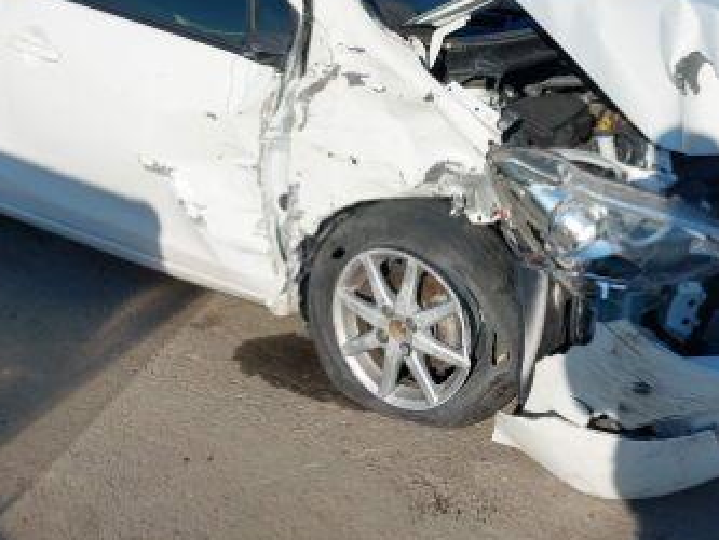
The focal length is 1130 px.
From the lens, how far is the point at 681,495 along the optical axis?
3210 millimetres

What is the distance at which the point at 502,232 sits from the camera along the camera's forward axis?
3226 millimetres

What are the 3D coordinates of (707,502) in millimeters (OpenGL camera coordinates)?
(983, -657, -3167)

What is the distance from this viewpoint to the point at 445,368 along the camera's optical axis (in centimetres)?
352

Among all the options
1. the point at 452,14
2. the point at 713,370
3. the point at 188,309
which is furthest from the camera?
the point at 188,309

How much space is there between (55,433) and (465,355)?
1.33 m

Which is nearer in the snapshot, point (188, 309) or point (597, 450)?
point (597, 450)

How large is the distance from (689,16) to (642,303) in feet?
3.47

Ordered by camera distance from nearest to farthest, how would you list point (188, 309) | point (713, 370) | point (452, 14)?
point (713, 370)
point (452, 14)
point (188, 309)

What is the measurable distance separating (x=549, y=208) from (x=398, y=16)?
0.84 metres

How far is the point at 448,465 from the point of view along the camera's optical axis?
134 inches

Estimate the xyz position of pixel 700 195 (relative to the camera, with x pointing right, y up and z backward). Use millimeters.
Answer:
(974, 212, -3165)

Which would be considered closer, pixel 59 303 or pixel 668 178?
pixel 668 178

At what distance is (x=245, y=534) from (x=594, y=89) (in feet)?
5.49

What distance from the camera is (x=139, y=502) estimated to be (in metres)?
3.32

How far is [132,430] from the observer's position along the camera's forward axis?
12.0 ft

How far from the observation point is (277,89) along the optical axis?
3.43m

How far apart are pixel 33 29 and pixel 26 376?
3.94 feet

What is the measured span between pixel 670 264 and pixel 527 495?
2.61ft

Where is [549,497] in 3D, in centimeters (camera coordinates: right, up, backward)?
(54, -65, -322)

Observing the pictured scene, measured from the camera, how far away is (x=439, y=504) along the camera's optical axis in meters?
3.22

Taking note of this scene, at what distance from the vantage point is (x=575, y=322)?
3.13 meters

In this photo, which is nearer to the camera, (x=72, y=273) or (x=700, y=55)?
(x=700, y=55)
